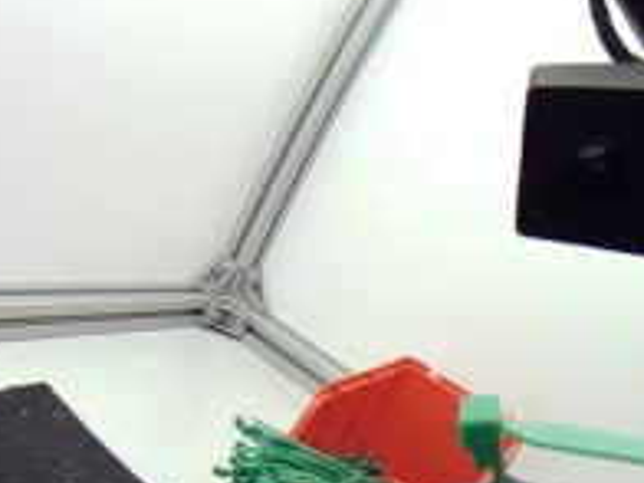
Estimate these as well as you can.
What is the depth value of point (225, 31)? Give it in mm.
Approx. 743 millimeters
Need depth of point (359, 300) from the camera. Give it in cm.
Approx. 87.2 centimeters
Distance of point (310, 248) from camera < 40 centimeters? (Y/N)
N
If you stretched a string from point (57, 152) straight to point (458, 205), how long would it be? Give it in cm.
Approx. 43.2 centimeters
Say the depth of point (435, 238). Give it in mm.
Approx. 831 millimeters
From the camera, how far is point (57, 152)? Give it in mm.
Approx. 654 millimeters
